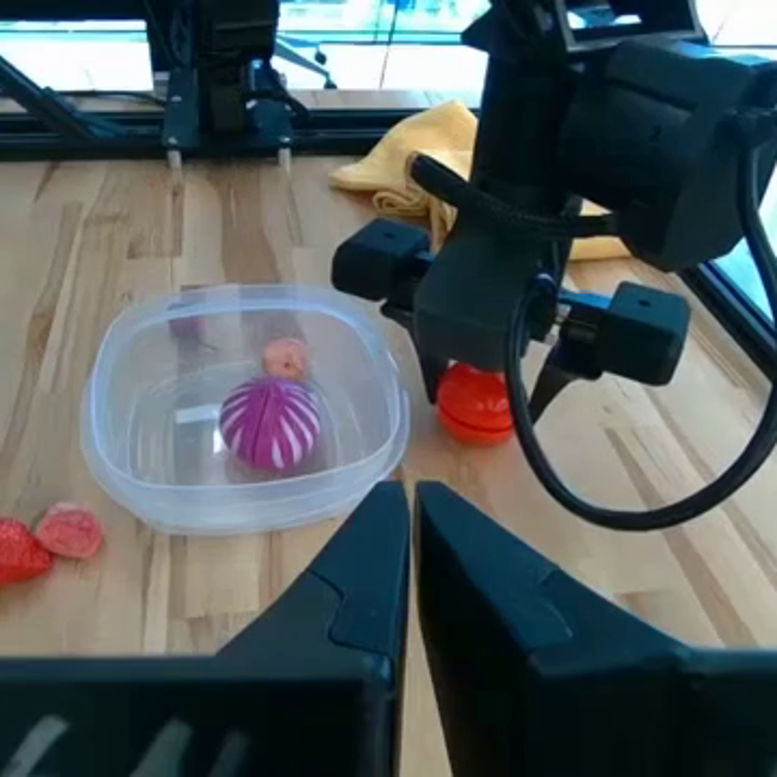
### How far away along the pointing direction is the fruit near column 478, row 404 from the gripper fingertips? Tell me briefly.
Approx. 292 mm.

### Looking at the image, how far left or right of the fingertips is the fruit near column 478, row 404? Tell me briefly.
Looks like 65 mm to the right.

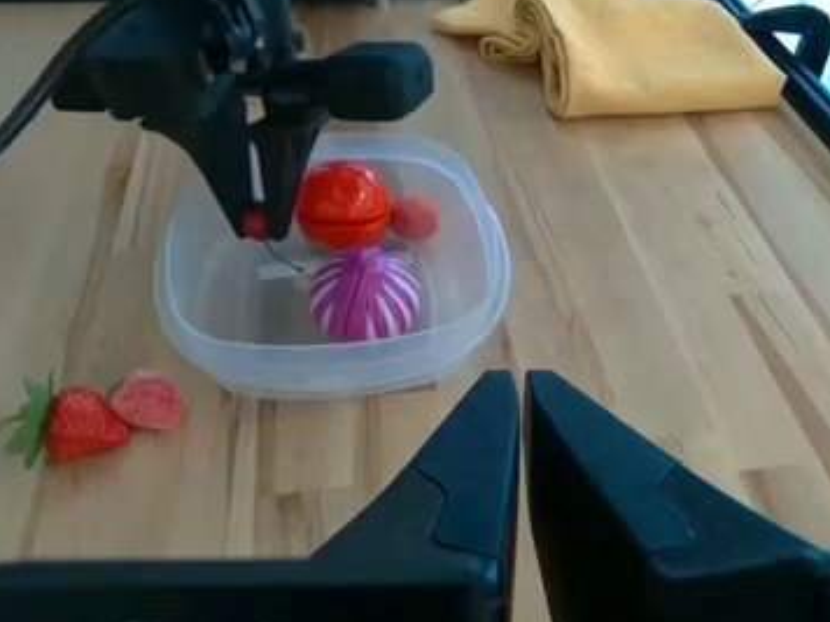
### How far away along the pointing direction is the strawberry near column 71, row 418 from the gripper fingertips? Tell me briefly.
Approx. 192 mm.

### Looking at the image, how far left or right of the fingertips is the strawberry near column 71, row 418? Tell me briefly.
Looks like 180 mm to the left.

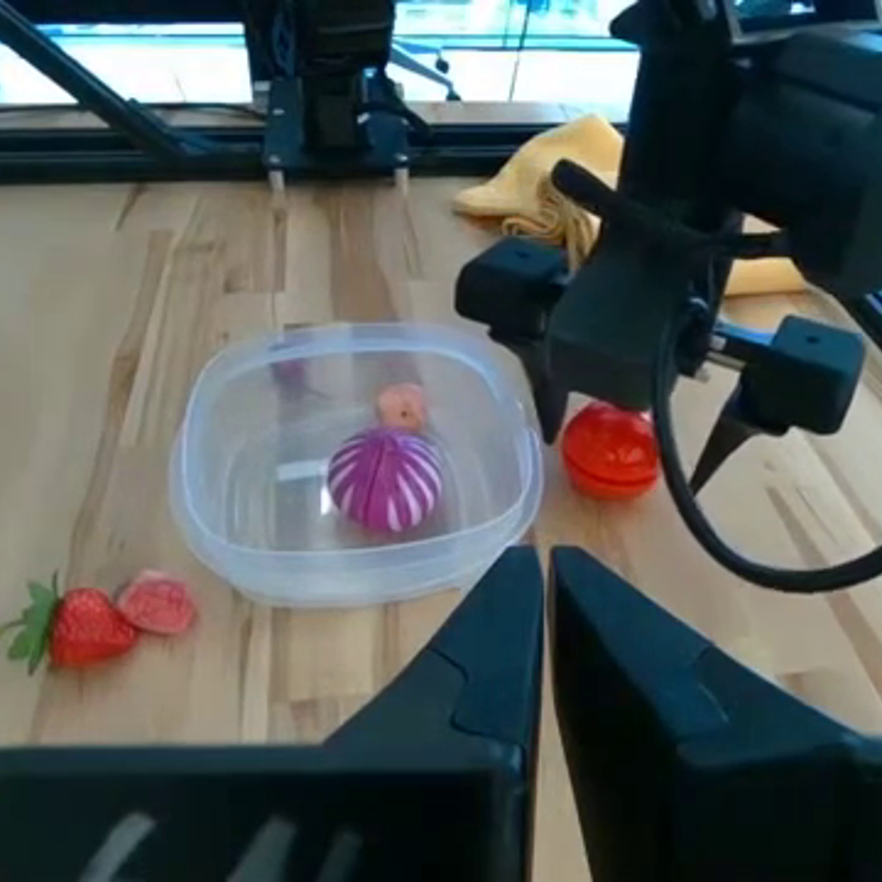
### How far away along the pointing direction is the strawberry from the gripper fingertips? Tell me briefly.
Approx. 188 mm.

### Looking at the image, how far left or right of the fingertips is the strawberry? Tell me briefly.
Looks like 181 mm to the left.

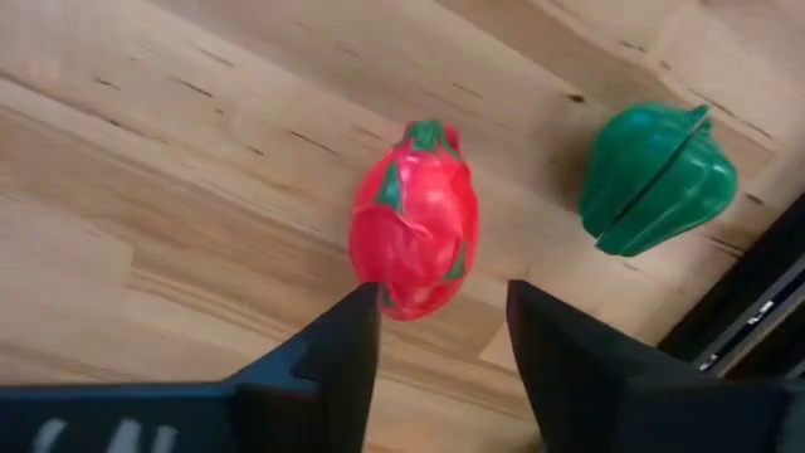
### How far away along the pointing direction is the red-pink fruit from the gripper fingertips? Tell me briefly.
Approx. 16 mm.

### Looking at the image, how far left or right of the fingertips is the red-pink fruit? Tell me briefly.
Looks like 9 mm to the left.

